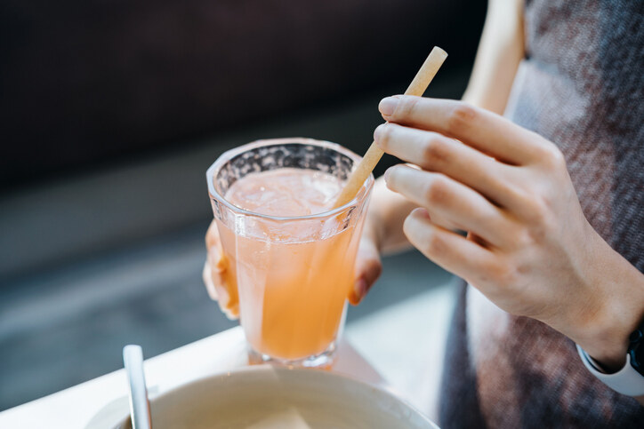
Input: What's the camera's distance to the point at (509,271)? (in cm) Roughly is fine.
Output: around 35 centimetres
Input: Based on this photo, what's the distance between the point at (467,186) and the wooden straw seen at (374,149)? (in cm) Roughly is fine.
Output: around 6 centimetres
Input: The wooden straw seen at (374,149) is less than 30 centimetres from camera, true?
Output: no
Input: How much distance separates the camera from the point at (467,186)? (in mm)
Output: around 347 millimetres
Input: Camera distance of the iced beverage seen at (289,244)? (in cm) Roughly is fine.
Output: around 41 centimetres
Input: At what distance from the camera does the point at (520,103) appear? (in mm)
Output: around 526 millimetres
